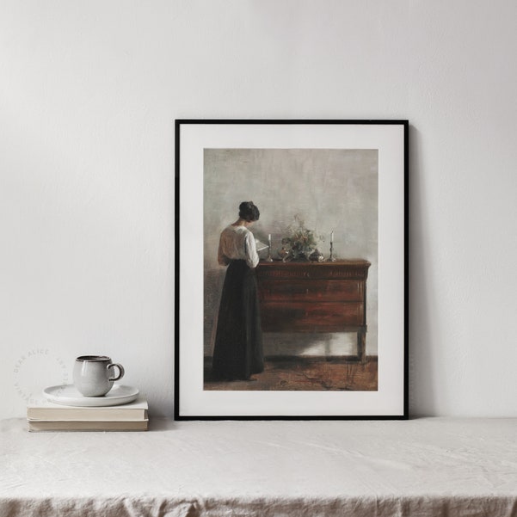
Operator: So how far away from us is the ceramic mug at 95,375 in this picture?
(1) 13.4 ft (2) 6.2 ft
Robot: (2) 6.2 ft
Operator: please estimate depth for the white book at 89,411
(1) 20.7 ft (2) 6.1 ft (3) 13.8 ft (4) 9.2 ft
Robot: (2) 6.1 ft
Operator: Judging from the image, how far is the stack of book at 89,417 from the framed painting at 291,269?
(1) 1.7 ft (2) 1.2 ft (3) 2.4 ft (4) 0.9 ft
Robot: (1) 1.7 ft
